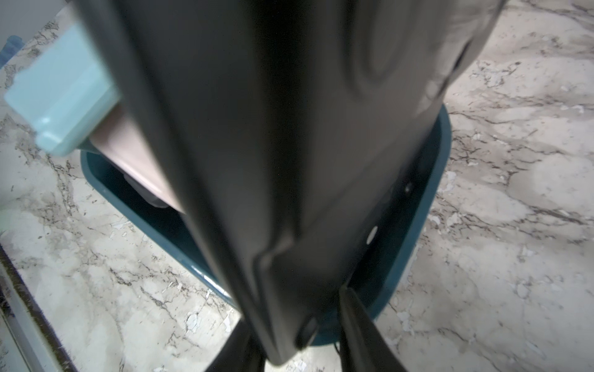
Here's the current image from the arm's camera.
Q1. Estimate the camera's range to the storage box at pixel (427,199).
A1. Approximately 4.2 inches.

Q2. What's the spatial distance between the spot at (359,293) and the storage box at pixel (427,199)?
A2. About 2.3 inches, straight-line.

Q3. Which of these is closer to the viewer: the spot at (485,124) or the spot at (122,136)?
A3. I'd say the spot at (122,136).

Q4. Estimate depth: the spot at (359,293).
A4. Approximately 4.5 inches.

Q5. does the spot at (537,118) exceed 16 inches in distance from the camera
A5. no

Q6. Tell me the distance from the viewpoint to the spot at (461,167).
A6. Somewhere near 6.7 inches.

